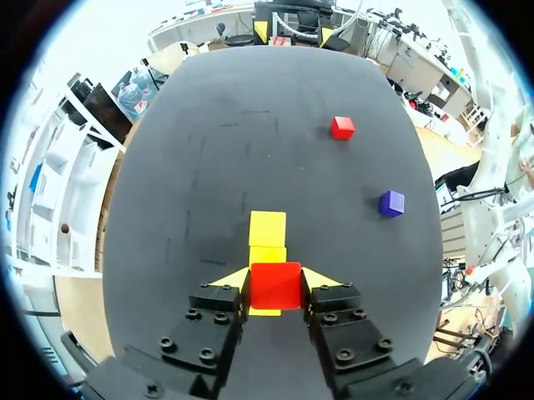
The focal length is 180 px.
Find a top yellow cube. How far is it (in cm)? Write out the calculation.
Location: (268, 224)
Opposite edges: (249, 228), (285, 229)
Apparent span = sqrt((285 - 249)^2 + (229 - 228)^2) = 36 px
Actual span: about 3.1 cm
Depth = focal length * actual span / apparent span = 180 * 3.1 / 36 = 15.5 cm
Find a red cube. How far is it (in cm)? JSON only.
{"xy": [344, 129], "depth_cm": 25.6}
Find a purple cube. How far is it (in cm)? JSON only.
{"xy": [392, 200], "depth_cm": 21.7}
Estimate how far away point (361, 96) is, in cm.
32.7
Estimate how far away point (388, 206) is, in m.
0.218
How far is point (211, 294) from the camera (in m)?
0.074
